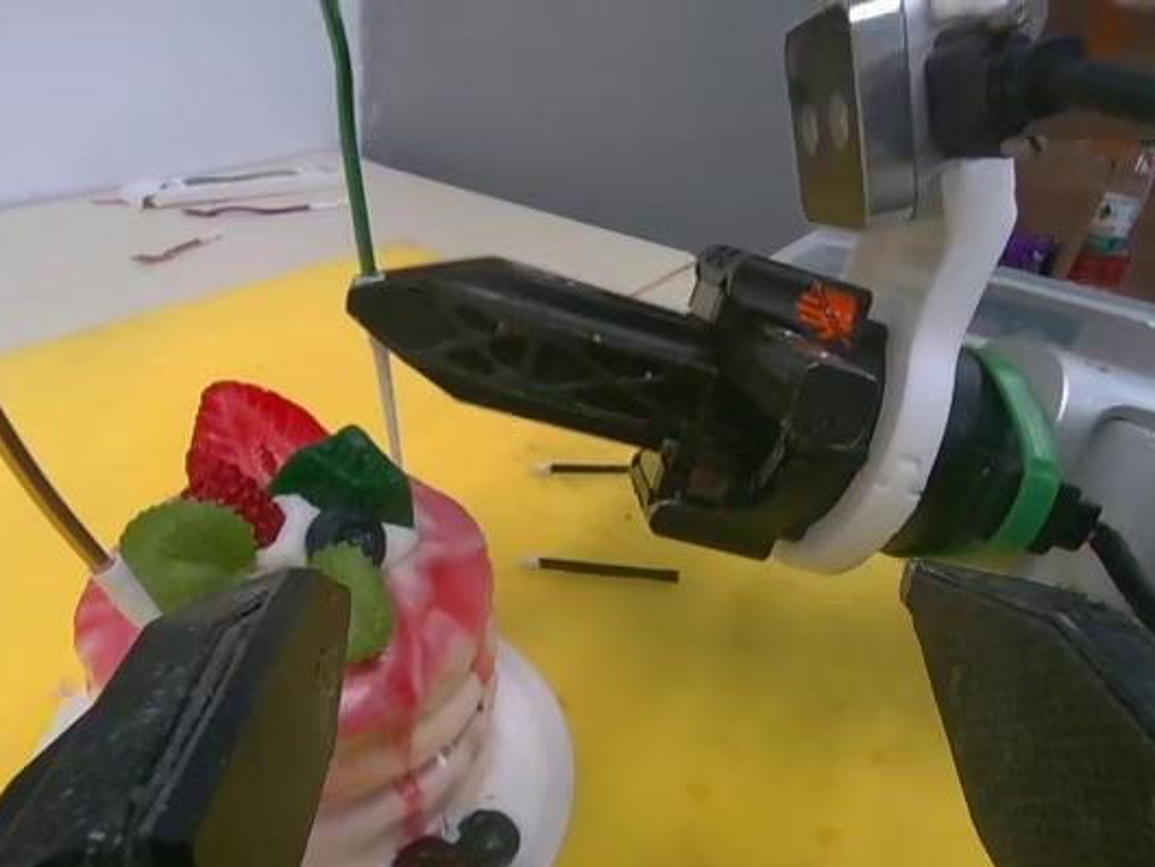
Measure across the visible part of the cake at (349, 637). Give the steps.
Actual size ≈ 9.7 cm
Edges: (216, 385), (442, 813)
Apparent size = √((442 - 216)² + (813 - 385)²) = 484 px
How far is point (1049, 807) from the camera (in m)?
0.073
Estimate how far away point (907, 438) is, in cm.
15.6
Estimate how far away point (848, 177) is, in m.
0.156
